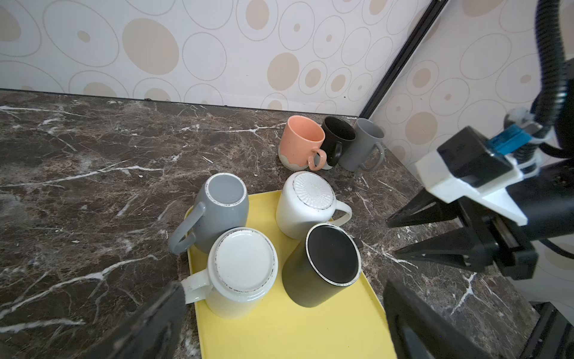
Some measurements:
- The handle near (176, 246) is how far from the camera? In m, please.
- 0.257 meters
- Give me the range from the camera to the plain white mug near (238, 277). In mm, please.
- 218 millimeters
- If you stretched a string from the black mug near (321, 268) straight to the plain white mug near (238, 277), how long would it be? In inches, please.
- 3.8 inches
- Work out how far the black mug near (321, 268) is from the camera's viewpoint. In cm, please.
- 23.9 centimeters
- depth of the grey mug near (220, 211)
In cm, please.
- 24.4 centimeters
